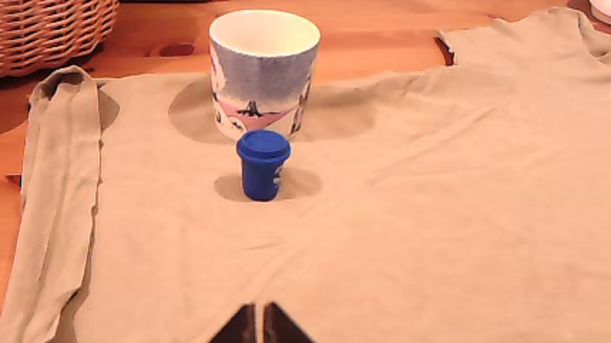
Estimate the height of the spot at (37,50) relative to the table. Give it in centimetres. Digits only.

3.3

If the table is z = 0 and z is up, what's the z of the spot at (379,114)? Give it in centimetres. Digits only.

0.0

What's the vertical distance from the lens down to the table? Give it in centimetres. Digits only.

27.3

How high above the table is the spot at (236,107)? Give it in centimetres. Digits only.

3.3

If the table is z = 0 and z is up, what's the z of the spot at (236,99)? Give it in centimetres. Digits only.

4.0

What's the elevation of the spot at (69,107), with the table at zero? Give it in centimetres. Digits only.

1.7

